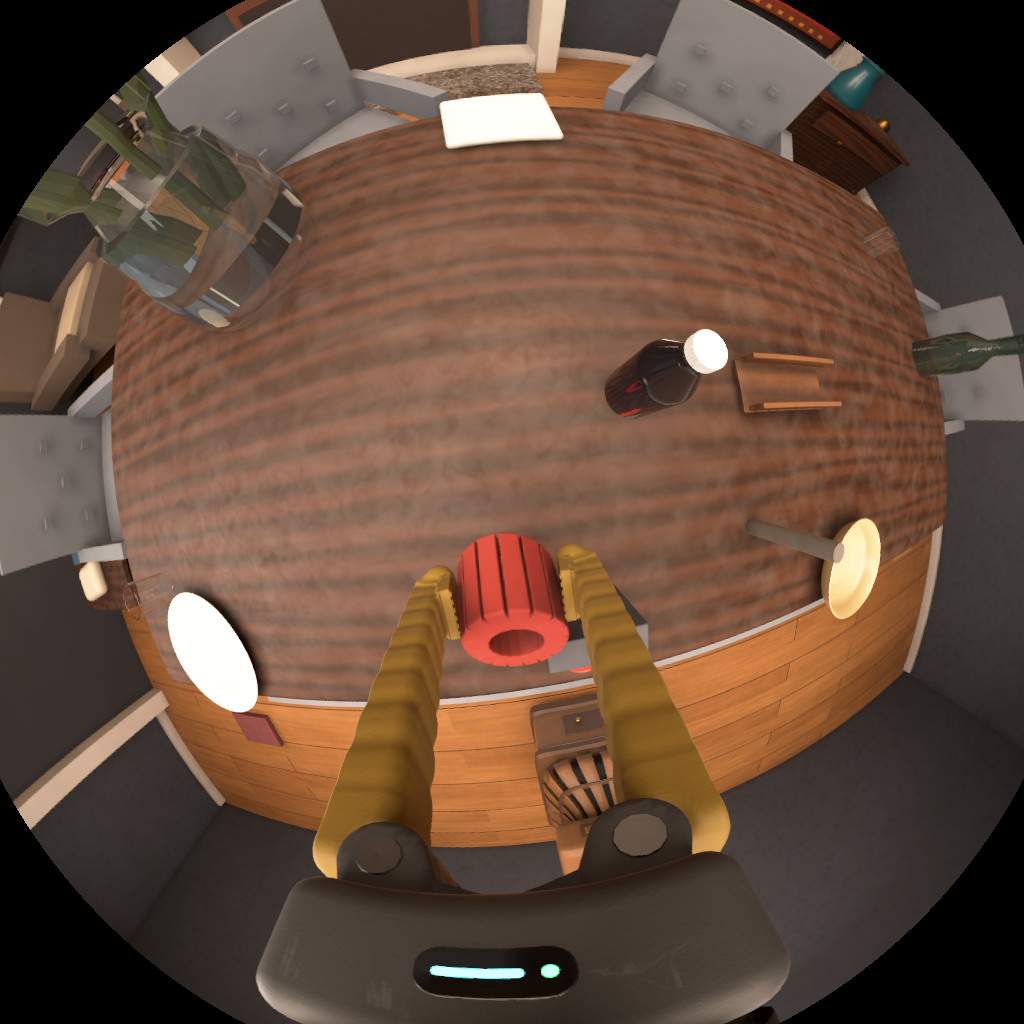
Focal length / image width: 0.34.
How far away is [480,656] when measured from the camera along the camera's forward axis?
218mm

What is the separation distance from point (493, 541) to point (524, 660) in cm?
10.4

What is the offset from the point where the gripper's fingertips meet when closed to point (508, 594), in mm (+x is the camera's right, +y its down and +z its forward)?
(1, -8, -57)

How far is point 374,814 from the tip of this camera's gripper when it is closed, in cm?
18.1

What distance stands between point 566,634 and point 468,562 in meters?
0.075

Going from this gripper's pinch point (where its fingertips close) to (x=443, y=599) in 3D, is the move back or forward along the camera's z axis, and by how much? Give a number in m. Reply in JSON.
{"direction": "back", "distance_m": 0.037}

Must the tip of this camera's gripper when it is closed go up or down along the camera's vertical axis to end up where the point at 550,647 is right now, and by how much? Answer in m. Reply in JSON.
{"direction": "down", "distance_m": 0.041}

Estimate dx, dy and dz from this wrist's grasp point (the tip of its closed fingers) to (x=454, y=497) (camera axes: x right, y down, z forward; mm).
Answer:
(-69, -68, 202)

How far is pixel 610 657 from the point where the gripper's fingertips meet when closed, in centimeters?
13.1

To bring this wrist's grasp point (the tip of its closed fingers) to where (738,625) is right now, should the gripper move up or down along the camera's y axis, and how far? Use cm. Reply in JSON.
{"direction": "down", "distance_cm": 13.7}

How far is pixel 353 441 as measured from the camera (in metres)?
0.418

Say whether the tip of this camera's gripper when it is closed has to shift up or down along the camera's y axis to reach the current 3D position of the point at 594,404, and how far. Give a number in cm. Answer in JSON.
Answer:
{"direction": "up", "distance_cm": 18.6}

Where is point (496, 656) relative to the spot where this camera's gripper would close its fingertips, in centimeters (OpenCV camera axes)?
(-0.8, 4.8, -0.7)

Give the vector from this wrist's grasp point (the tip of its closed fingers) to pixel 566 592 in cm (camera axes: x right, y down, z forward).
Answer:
(3.4, -0.4, -3.5)

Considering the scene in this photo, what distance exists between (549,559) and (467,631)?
68mm

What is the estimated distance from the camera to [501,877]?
1.262 m

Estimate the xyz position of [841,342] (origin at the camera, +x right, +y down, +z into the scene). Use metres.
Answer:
(0.642, -0.330, 0.400)

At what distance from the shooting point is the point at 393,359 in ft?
1.328

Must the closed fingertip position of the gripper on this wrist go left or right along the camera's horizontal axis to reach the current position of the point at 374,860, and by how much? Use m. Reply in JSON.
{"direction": "left", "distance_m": 0.021}

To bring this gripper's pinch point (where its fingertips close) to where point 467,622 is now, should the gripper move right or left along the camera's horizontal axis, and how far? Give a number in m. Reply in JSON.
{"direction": "left", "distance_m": 0.021}
